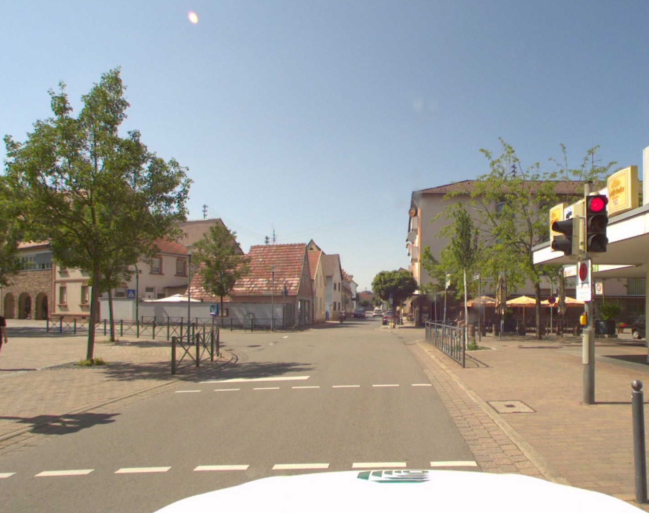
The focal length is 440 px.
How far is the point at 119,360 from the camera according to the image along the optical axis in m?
14.4

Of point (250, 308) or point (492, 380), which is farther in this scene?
point (250, 308)

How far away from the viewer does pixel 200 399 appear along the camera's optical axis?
7.55 meters

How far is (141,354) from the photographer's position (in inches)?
645

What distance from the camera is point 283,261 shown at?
41576mm

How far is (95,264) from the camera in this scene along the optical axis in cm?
1300

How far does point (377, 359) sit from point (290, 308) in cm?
2372

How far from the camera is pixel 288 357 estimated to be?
48.7ft

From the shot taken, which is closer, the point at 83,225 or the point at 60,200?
the point at 60,200

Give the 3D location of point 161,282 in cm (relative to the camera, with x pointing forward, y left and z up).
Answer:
(4843, 1649, -285)

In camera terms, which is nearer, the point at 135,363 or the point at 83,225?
the point at 135,363

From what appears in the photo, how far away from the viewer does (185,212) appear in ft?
48.0

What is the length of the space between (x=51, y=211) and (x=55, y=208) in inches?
10.0

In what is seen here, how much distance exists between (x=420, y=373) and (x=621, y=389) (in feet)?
13.5

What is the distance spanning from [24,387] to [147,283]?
39464mm

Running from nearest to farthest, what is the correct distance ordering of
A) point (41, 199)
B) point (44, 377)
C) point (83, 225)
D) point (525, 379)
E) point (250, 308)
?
1. point (525, 379)
2. point (44, 377)
3. point (41, 199)
4. point (83, 225)
5. point (250, 308)

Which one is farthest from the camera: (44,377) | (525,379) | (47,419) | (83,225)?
(83,225)

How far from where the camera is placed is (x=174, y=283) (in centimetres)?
4962

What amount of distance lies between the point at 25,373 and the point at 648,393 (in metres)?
13.3

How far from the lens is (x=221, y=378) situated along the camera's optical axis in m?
10.3

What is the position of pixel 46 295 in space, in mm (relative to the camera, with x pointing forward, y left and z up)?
(48196, 27215, -4114)

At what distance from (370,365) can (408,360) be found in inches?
53.3

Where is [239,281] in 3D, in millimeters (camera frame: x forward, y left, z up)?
(41738, 7429, -2387)
